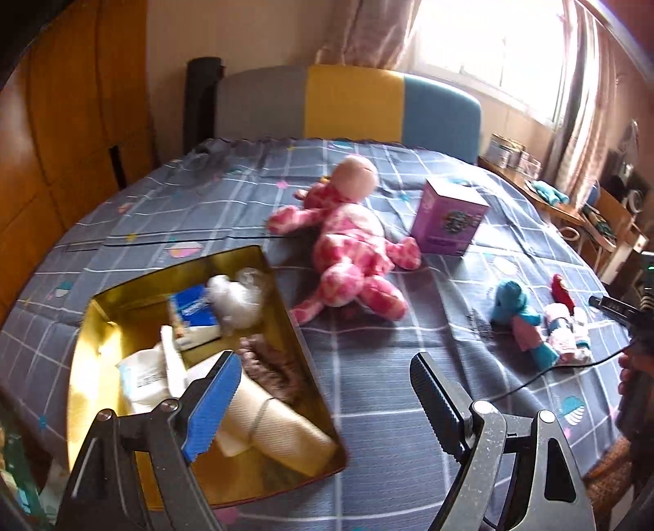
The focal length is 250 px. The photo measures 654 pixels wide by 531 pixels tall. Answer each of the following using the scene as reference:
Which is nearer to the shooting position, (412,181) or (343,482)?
(343,482)

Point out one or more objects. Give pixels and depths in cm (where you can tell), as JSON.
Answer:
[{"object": "window", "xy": [489, 45]}, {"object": "gold tin", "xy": [102, 327]}, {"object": "bed", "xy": [368, 389], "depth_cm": 23.5}]

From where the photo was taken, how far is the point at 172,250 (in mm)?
379

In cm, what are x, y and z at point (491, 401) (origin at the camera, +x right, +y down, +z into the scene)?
(18.6, 13.1, 21.4)

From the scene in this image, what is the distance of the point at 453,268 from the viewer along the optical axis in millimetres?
387

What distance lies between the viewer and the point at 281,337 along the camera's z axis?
0.26 m

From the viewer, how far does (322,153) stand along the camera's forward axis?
0.65 meters

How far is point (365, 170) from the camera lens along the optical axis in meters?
0.34

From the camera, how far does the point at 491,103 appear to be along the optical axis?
85.8 centimetres

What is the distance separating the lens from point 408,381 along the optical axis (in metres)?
0.24

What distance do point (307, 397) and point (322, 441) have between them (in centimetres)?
5.4

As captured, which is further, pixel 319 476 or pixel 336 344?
pixel 336 344

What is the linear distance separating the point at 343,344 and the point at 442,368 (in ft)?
0.39

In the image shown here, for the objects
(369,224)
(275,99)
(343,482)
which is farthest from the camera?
(275,99)

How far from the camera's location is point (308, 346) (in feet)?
0.89

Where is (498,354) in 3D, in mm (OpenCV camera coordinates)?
(232, 93, 268)

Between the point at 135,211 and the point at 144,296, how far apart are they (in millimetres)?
366

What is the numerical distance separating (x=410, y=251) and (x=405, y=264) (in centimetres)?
2.1
